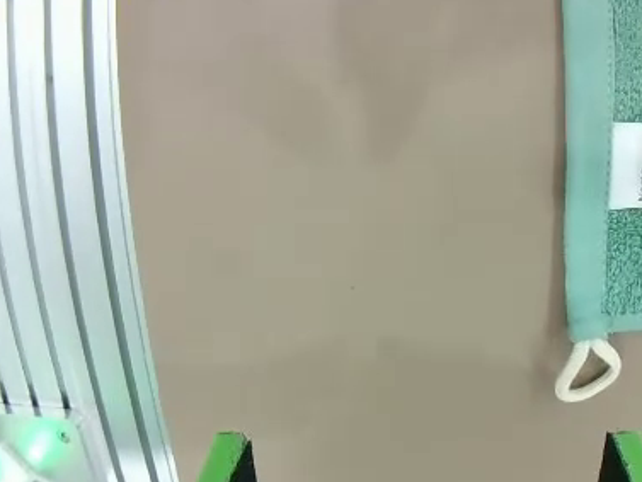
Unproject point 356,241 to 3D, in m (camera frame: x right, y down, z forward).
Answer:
(0.013, 0.000, 0.222)

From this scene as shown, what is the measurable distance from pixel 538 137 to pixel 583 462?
0.465 feet

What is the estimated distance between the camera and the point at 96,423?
16.75 inches

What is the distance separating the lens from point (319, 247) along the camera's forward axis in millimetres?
224

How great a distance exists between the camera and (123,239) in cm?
38.1

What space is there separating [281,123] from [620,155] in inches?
4.75

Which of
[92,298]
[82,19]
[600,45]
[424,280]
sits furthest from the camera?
[92,298]

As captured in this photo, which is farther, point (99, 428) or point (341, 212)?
point (99, 428)

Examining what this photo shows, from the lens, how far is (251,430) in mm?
250

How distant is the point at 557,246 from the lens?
0.700ft

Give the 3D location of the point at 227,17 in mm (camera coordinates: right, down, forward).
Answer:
(-34, -77, 205)

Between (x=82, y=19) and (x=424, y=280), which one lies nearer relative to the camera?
(x=424, y=280)

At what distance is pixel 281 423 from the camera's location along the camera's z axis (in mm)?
247

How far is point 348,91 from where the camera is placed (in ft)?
0.681

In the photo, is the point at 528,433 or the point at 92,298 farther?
the point at 92,298

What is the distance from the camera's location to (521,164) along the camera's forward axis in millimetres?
207

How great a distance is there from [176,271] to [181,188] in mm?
33

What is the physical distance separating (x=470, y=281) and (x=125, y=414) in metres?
0.299

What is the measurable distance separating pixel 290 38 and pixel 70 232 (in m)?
0.245

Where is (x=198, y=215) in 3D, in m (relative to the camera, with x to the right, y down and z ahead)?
(-0.046, -0.010, 0.226)

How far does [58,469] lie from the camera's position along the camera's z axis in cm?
42.7

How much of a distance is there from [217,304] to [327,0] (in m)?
0.118

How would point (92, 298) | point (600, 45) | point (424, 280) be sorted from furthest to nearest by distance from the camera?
point (92, 298) → point (424, 280) → point (600, 45)
